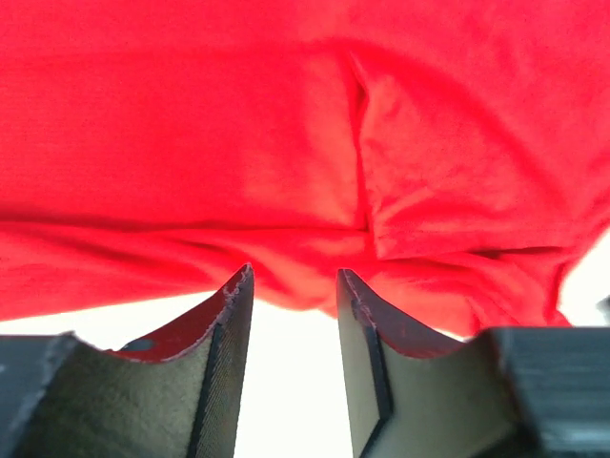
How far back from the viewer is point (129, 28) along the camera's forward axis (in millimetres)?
172

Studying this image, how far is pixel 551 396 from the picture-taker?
3.1cm

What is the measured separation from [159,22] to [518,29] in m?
0.190

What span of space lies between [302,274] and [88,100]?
0.149 m

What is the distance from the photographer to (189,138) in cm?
19.5

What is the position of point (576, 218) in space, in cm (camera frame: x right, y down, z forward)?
(19.5, -0.9, 26.6)

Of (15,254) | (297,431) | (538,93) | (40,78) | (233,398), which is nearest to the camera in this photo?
(233,398)

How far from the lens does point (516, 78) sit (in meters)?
0.216

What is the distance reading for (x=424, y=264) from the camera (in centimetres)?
24.8

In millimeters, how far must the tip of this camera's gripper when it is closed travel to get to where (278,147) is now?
87

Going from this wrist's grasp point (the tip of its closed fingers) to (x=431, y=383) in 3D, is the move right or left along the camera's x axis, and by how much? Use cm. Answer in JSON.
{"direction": "right", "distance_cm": 2.0}

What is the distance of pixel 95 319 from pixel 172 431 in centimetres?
19.4

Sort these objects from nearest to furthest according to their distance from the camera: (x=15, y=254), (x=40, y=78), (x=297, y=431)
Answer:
1. (x=40, y=78)
2. (x=15, y=254)
3. (x=297, y=431)

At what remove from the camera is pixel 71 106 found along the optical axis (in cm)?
17.8

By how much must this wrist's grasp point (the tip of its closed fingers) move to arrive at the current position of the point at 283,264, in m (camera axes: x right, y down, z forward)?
(-0.011, 0.003, 0.084)

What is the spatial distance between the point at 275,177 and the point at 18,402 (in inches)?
7.42

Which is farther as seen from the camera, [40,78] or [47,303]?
[47,303]

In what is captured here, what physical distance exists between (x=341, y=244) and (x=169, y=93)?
5.11 inches

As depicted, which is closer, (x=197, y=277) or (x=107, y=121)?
(x=107, y=121)

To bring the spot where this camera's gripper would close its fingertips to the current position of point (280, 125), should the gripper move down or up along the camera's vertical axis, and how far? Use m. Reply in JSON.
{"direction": "up", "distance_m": 0.075}

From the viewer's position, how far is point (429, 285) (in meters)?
0.248

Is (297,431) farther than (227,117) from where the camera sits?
Yes

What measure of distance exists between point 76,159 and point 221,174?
0.236 feet

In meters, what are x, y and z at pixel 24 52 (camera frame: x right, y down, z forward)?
(-0.127, -0.080, 0.167)

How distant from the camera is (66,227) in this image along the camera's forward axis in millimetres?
198

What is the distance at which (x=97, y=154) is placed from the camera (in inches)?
7.40

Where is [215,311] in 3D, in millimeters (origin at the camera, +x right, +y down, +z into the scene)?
(-24, 22, 100)
